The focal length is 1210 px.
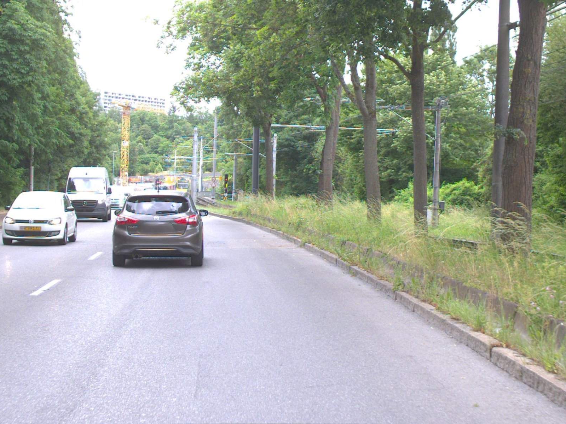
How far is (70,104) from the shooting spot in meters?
67.0

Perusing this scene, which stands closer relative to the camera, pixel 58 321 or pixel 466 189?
pixel 58 321

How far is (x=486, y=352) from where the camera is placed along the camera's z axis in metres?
11.3

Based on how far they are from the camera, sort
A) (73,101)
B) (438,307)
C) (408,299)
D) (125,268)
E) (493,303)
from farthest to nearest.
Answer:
(73,101) → (125,268) → (408,299) → (438,307) → (493,303)

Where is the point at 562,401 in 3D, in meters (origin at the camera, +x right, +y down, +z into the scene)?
(2.00, 1.35, 8.72)

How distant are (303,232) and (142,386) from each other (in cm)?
2732

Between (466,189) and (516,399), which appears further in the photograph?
(466,189)

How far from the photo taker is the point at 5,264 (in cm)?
2357

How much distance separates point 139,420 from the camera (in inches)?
315

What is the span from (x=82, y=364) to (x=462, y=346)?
3.80 metres

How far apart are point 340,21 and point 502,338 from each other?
26.9 ft

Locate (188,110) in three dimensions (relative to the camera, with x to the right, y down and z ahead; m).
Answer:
(-4.81, -5.16, 61.66)

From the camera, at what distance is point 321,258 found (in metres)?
26.5

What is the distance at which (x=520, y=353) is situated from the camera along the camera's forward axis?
10.4m

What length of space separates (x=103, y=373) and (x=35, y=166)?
6905 cm

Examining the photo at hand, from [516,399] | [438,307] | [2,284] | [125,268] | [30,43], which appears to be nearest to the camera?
[516,399]

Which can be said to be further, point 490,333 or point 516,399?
point 490,333

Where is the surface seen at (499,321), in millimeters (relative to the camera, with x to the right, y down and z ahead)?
(2067, 1036, 11614)

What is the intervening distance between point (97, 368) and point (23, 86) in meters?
42.4

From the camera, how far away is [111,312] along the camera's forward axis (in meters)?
14.9

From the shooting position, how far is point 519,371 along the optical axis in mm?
10023

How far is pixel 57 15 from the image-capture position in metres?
62.6

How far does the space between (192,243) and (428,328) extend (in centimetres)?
1000
